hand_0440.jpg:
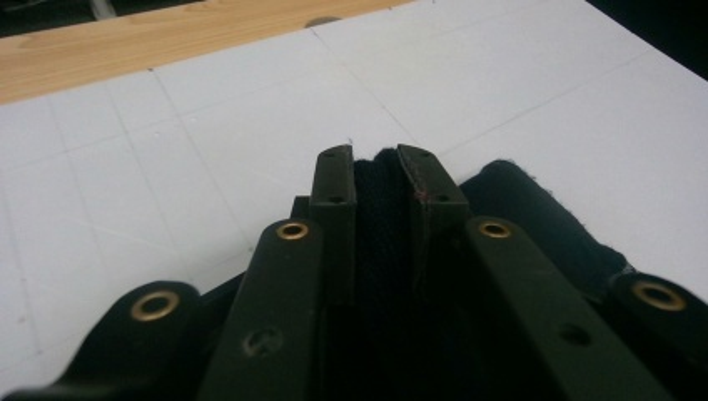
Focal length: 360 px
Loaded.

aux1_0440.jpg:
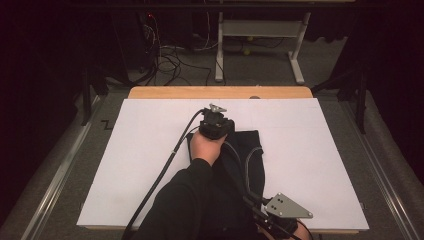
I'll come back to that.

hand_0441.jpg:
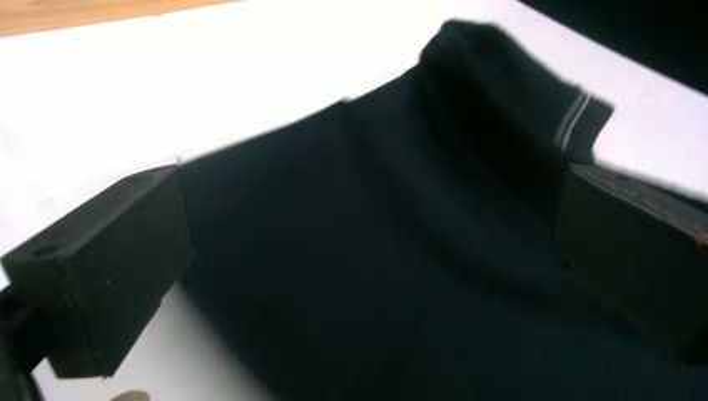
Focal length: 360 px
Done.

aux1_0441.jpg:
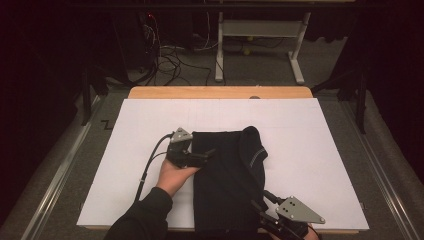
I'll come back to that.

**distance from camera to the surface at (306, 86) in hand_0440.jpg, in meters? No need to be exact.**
0.25

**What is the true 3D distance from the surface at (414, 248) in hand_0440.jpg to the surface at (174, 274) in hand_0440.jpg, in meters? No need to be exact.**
0.13

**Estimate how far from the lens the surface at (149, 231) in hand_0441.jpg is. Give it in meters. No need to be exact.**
0.07

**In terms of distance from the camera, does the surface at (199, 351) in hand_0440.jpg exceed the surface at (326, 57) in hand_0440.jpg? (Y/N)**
N

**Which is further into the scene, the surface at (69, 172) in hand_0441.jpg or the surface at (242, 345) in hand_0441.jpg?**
surface at (69, 172) in hand_0441.jpg

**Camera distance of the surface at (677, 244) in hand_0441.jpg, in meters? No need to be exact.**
0.06

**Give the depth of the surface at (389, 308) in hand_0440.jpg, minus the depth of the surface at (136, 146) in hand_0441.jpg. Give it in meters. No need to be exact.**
-0.11

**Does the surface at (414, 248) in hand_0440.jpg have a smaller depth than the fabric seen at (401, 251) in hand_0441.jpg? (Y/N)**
Y

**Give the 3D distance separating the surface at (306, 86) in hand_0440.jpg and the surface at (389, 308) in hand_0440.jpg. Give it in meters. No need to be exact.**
0.20

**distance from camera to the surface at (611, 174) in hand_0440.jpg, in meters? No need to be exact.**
0.24

